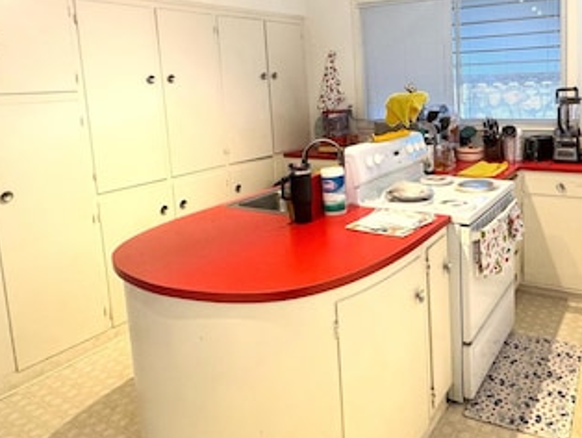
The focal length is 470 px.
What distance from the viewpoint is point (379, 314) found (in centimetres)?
165

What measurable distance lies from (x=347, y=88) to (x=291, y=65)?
1.70 feet

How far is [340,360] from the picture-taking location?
5.22ft

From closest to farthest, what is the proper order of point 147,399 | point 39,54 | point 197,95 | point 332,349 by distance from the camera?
point 332,349 < point 147,399 < point 39,54 < point 197,95

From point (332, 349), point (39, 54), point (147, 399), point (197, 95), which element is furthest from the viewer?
point (197, 95)

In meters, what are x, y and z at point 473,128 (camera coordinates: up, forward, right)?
(0.65, 3.20, 1.35)

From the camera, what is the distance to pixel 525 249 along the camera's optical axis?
303 centimetres

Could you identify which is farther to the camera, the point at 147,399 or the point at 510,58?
the point at 510,58

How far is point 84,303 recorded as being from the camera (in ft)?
10.4

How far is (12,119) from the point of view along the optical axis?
2732 millimetres

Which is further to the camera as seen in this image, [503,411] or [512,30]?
[512,30]

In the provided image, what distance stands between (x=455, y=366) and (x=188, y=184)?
2165mm

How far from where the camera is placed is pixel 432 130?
306 cm

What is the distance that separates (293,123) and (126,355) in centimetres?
208

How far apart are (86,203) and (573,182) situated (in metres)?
2.94

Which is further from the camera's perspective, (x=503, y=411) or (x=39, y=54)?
(x=39, y=54)

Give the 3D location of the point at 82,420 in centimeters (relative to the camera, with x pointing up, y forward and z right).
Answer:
(-88, 267, -89)

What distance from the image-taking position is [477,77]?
3.37m

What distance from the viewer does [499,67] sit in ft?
10.6

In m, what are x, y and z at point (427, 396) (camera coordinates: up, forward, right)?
(-0.71, 1.99, 0.58)

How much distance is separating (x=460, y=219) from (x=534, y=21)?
2.05m

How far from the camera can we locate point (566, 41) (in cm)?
279

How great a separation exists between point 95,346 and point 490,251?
2405 mm
